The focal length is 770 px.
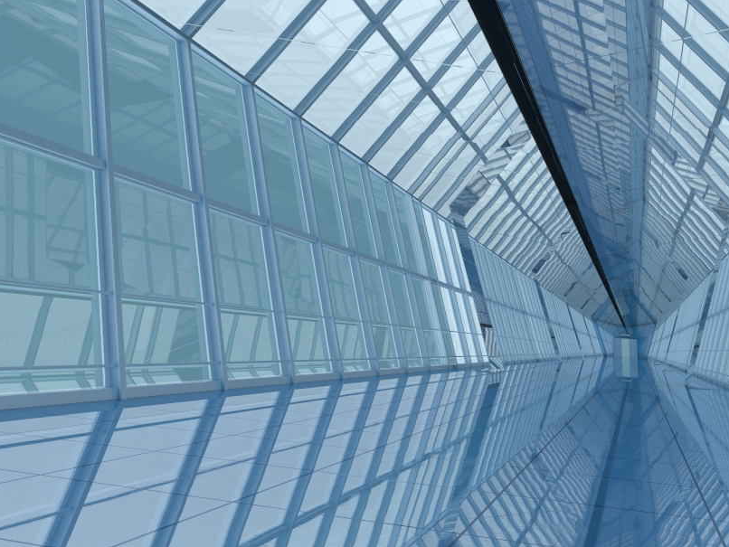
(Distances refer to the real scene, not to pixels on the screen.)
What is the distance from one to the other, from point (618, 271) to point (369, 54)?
80.2ft

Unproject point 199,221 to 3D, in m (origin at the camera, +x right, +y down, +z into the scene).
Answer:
(-2.11, -0.68, 10.09)

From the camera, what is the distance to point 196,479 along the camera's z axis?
4.20 meters

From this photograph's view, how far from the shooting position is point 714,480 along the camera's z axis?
5.23 meters

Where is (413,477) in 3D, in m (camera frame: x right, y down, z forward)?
(0.28, 1.07, 4.64)

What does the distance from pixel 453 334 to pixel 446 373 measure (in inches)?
141

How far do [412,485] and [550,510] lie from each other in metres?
0.75

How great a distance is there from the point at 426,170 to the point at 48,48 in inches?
1507

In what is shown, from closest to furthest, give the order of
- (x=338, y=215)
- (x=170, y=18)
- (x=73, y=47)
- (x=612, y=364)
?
(x=170, y=18), (x=338, y=215), (x=612, y=364), (x=73, y=47)

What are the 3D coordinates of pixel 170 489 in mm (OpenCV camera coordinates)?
(-873, 931, 3931)

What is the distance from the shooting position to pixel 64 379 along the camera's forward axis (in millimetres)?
41677

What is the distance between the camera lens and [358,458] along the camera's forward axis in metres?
5.19

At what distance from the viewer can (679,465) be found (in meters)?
5.83

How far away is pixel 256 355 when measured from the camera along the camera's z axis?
3394 cm

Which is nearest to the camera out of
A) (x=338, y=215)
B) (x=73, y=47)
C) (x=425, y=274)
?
(x=425, y=274)

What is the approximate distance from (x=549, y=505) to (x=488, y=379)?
12943mm

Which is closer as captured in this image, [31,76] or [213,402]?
[213,402]

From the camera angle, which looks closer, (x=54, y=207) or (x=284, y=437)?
(x=284, y=437)

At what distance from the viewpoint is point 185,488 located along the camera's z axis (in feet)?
13.0

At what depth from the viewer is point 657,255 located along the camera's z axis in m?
27.2

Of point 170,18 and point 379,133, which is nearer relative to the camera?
point 170,18

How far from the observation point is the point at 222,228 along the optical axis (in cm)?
3719

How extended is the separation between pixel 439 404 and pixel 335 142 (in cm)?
773
